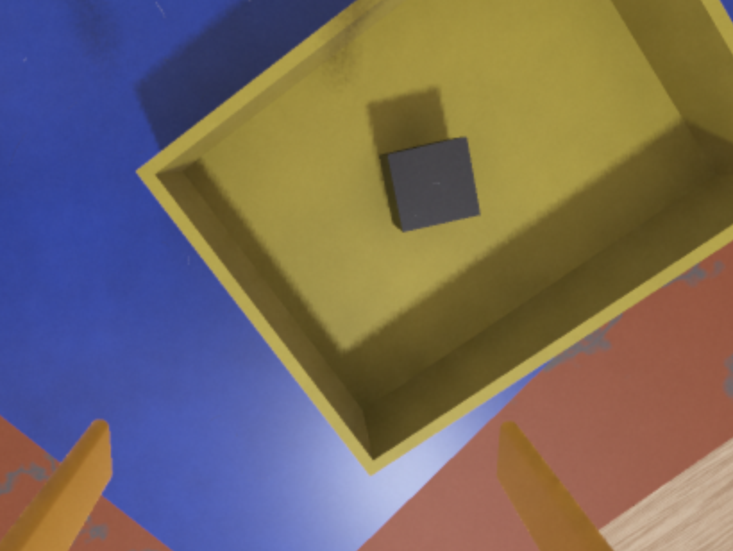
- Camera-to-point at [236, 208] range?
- 30.2 cm
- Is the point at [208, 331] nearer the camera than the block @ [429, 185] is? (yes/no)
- No
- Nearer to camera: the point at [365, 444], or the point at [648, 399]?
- The point at [365, 444]
